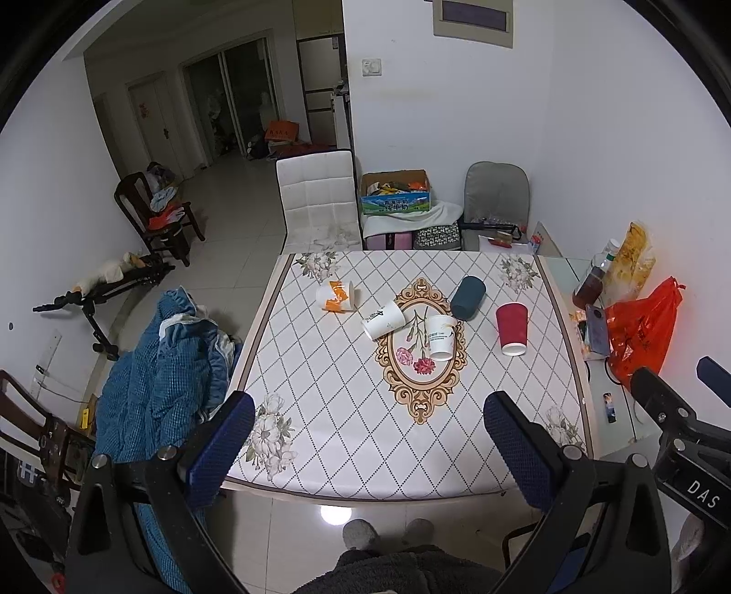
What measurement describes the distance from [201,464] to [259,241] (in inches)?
94.43

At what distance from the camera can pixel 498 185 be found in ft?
4.270

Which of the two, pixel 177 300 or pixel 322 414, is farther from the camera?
pixel 177 300

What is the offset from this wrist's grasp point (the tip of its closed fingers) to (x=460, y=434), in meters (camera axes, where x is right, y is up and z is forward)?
(0.190, -0.220, 0.381)

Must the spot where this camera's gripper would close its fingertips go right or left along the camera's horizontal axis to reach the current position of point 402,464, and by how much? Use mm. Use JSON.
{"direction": "right", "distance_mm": 68}

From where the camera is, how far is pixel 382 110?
1.116 metres

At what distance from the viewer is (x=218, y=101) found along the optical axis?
328.9 centimetres

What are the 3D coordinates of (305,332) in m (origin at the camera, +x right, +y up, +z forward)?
(-0.158, -0.056, 0.697)

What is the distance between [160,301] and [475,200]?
1694 millimetres

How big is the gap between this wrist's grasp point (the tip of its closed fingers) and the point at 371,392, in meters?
0.477

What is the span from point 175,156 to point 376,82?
165.35 inches

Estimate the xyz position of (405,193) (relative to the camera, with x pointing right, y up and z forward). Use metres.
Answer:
(0.183, 0.564, 1.260)

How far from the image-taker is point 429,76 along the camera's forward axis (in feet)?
3.102

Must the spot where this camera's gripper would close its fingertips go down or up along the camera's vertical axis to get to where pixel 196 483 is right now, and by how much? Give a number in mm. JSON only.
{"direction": "down", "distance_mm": 18}

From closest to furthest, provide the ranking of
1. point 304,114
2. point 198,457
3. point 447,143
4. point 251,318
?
point 198,457 < point 447,143 < point 251,318 < point 304,114

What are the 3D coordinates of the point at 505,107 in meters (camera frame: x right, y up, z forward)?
(0.683, 1.004, 0.984)

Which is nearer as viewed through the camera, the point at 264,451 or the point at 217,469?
the point at 217,469

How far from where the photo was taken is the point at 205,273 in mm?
2013

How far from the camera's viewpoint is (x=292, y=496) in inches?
18.71

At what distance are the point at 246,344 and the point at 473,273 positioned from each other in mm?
672

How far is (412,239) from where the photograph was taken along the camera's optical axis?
1.382m

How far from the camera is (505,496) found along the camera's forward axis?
0.938 meters

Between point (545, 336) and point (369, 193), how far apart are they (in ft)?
3.615

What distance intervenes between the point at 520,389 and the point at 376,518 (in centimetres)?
85.9

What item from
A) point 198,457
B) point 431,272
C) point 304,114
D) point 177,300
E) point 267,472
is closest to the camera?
point 198,457

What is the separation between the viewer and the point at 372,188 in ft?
4.614

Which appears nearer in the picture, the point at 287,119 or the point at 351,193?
the point at 351,193
